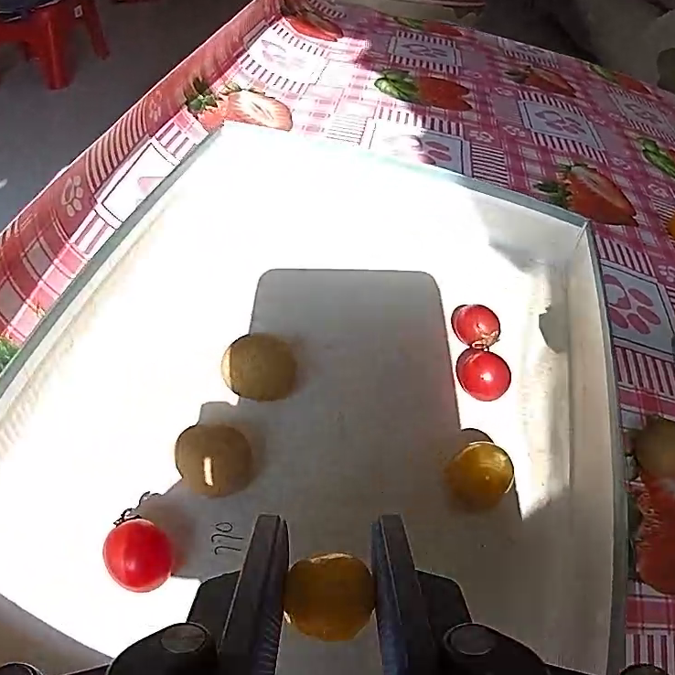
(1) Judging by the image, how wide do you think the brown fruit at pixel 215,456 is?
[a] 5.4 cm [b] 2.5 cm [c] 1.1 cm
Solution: b
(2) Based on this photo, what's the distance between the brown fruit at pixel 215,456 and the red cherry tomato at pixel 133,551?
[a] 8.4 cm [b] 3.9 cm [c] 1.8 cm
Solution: b
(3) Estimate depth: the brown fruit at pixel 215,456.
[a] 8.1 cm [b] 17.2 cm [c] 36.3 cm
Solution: b
